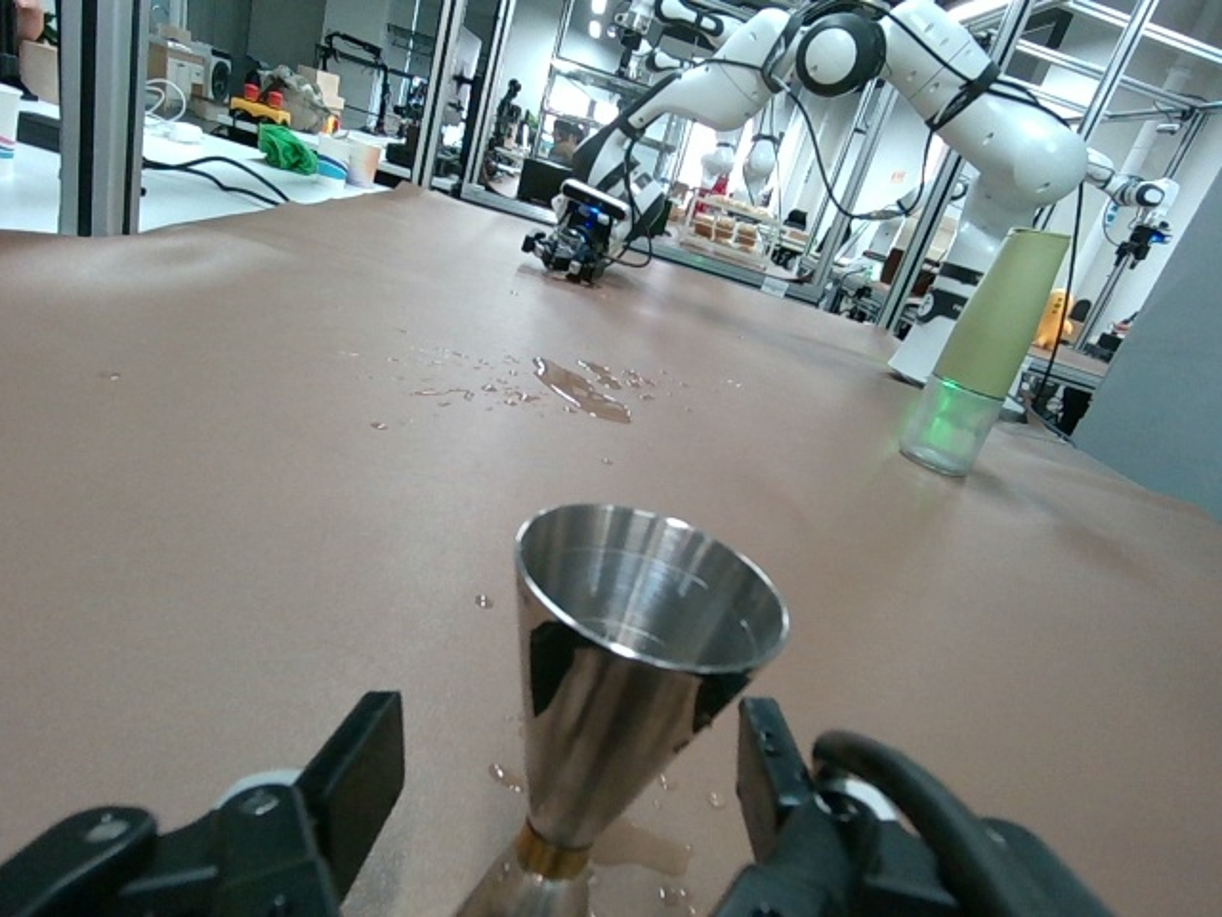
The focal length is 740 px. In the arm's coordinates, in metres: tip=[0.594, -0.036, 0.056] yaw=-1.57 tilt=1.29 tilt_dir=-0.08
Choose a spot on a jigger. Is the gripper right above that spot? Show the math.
Jigger: pixel (646, 621)
Spot straight below the gripper: (570, 746)
Offset right in the picture ≈ 0.005 m
Offset up in the picture ≈ -0.009 m (as if seen from straight overhead; perspective puts the point's pixel above the landing spot)
Picture right, in the arm's axes = (cos(yaw), sin(yaw)) = (cos(-1.57), sin(-1.57)) = (0.001, -1.000)
Picture up, in the arm's axes = (-sin(yaw), cos(yaw)) = (1.000, 0.001)
Move = offset right × picture right + offset up × picture up = 0.005 × (0.001, -1.000) + (-0.009) × (1.000, 0.001) = (-0.009, -0.005) m
Goal = tip + move = (0.594, -0.036) + (-0.009, -0.005) = (0.585, -0.041) m
Distance to move = √((-0.009)² + (-0.005)²) = 0.010 m
Lined up (within 0.02 m)? 0.010 < 0.02, so yes
